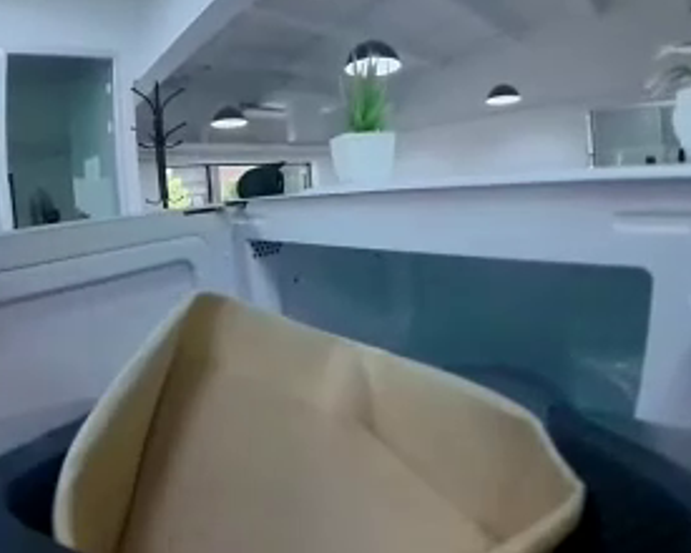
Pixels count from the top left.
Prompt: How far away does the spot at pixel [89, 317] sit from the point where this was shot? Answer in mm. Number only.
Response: 237

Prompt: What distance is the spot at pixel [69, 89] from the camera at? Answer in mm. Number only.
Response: 2861

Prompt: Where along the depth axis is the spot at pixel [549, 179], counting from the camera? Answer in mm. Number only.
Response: 139

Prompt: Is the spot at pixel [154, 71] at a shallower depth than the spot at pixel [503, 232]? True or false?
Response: False

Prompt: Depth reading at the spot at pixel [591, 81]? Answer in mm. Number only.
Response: 4527

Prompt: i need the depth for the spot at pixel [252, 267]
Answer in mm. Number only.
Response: 317

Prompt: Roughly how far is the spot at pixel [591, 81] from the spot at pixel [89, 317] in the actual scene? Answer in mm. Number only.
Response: 6362

